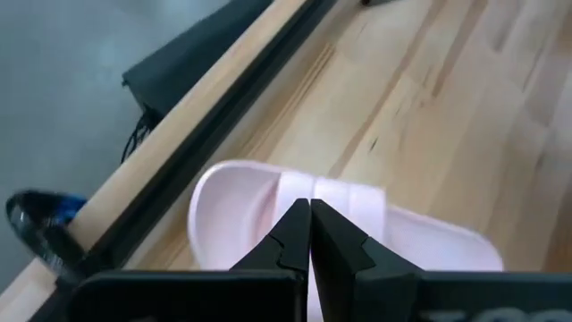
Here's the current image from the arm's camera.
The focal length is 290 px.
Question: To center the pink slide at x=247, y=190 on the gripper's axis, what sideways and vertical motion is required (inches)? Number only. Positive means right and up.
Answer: -1.5, -1.3

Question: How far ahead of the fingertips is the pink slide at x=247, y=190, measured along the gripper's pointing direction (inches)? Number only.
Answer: 3.5

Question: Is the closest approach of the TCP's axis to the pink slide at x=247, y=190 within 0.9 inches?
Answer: no

